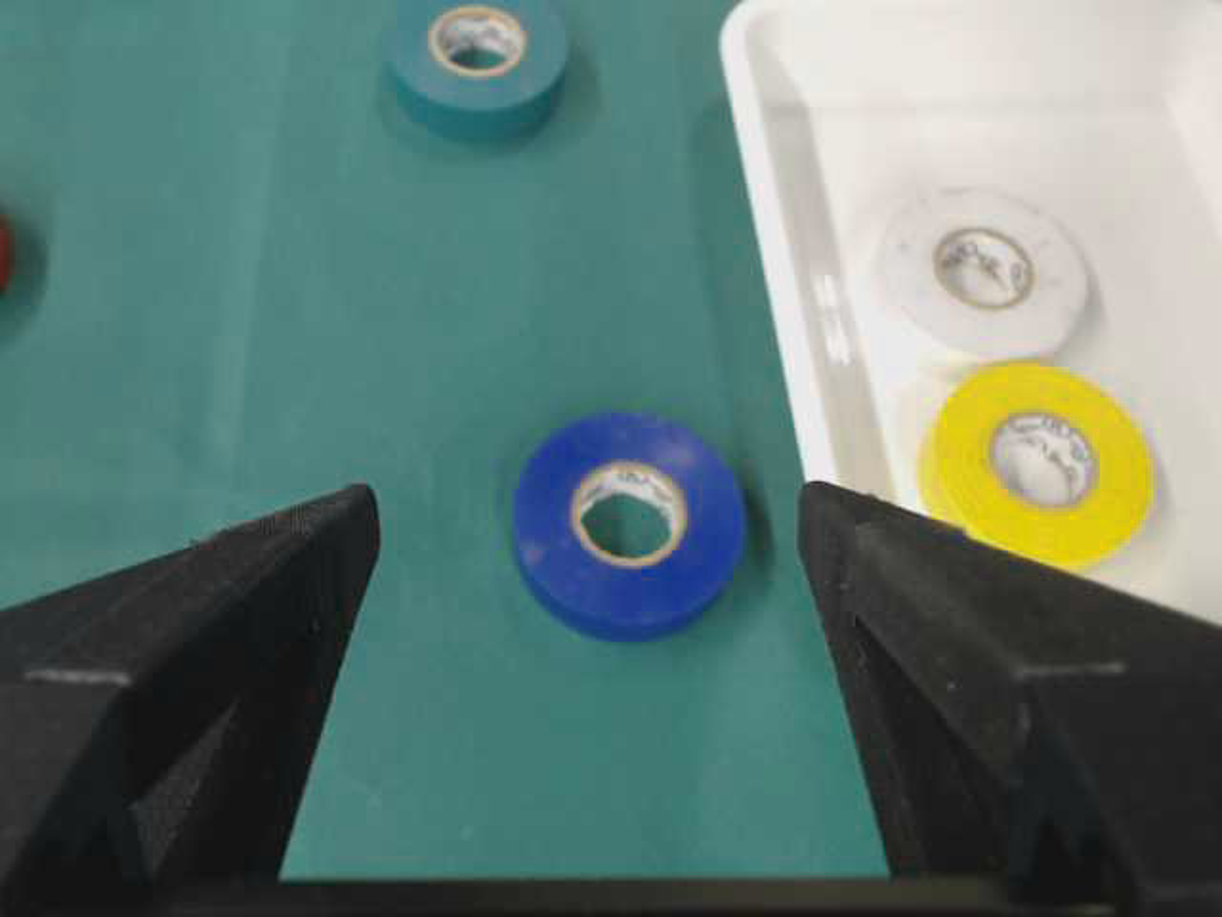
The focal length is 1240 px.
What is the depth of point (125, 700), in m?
0.09
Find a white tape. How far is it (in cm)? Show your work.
Position in the image: (986, 276)
Edges: (889, 226), (1077, 320)
Size in pixels = √((1077 − 889)² + (320 − 226)²) = 210 px
Physical size ≈ 7.4 cm
Distance from the camera = focal length × physical size ÷ size in pixels = 1240 × 7.4 ÷ 210 = 43.7 cm
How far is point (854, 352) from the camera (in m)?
0.45
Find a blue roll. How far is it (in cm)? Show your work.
Position in the image: (608, 597)
Edges: (545, 444), (707, 606)
Size in pixels = √((707 − 545)² + (606 − 444)²) = 229 px
Physical size ≈ 7.4 cm
Distance from the camera = focal length × physical size ÷ size in pixels = 1240 × 7.4 ÷ 229 = 40.1 cm
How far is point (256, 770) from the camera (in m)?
0.12
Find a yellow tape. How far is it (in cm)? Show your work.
Position in the image: (1037, 463)
Edges: (940, 414), (1143, 516)
Size in pixels = √((1143 − 940)² + (516 − 414)²) = 227 px
Physical size ≈ 7.2 cm
Distance from the camera = focal length × physical size ÷ size in pixels = 1240 × 7.2 ÷ 227 = 39.3 cm
